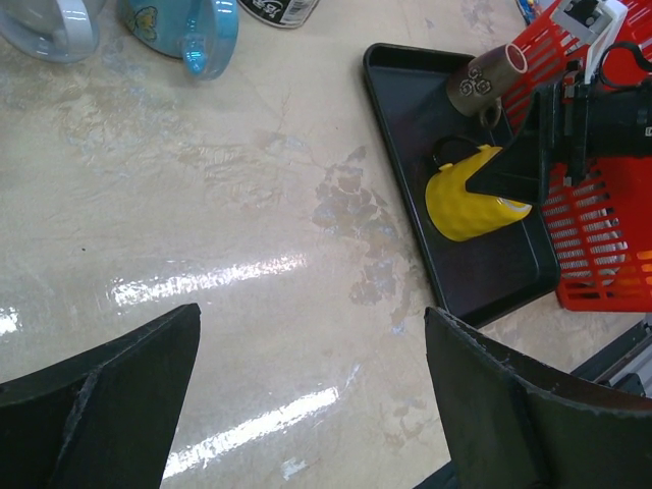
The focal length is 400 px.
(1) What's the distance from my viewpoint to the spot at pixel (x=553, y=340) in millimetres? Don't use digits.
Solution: Five hundred thirty-two millimetres.
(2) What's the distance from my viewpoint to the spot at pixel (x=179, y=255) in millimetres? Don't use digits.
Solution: Three hundred seven millimetres.
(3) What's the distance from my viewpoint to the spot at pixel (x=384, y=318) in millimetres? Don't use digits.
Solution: Three hundred ninety-four millimetres.
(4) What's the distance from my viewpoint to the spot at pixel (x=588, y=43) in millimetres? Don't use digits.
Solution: Three hundred eleven millimetres.
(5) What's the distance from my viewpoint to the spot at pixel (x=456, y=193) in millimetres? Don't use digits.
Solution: Four hundred twenty-six millimetres.
